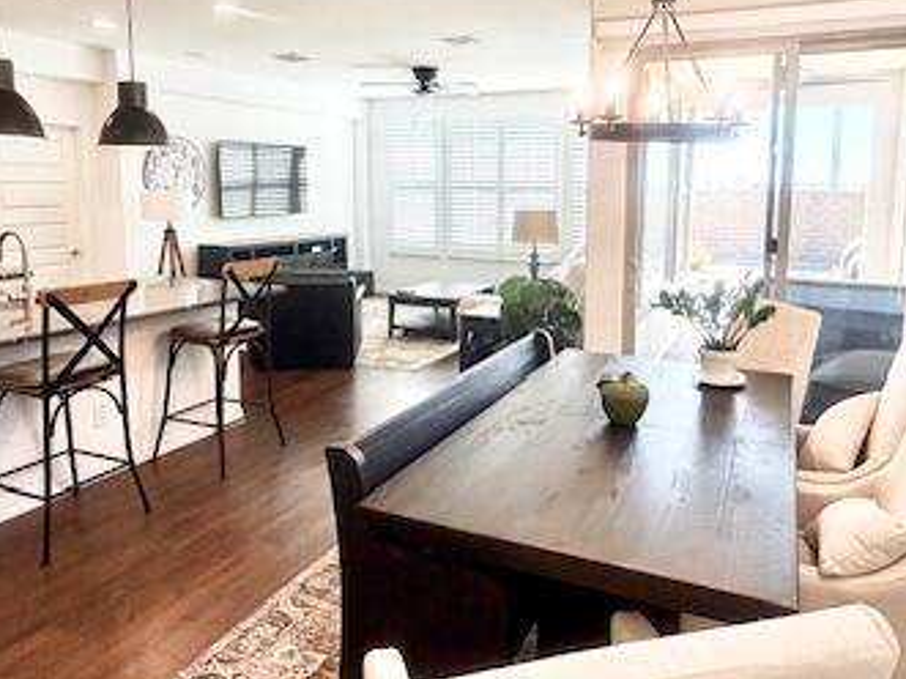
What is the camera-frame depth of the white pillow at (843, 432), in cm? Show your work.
Edges: (801, 429), (871, 429)
Real size parallel to the image plane ≈ 24.7 cm
Size in the image = 871 − 801 = 70 px
Focal length ≈ 740 px
Depth = focal length × real size ÷ size in the image = 740 × 24.7 ÷ 70 = 261.1 cm
